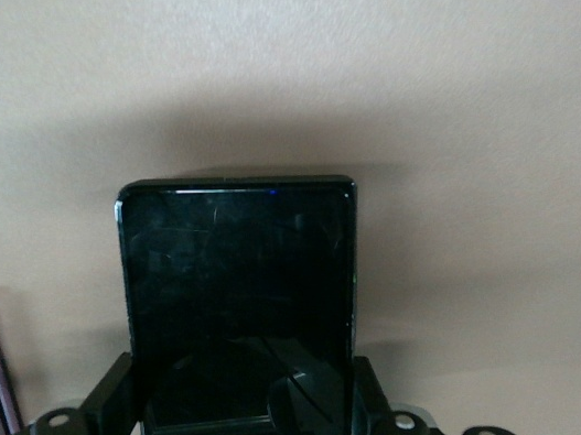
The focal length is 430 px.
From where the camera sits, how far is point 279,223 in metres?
0.123

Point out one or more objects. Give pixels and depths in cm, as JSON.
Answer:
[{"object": "black slab phone", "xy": [238, 293], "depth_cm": 12.7}]

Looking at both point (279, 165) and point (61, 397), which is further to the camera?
point (61, 397)

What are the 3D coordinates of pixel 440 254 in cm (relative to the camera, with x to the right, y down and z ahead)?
(5.2, 1.3, 15.0)

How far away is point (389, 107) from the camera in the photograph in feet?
0.437

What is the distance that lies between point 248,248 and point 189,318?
0.029 meters

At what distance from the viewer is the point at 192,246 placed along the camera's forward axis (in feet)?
0.404

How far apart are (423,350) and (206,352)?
0.270 ft

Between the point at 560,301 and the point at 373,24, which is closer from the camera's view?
the point at 373,24

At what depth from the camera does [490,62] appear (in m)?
0.130

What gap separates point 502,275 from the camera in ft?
0.502

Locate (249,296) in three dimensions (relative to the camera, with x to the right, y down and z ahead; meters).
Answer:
(-0.012, 0.024, 0.128)

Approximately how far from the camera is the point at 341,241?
0.126 m

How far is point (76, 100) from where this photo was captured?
13.0 cm

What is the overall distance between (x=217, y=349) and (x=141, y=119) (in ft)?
0.248

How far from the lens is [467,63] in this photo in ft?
0.425

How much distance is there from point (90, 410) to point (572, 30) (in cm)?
17.6
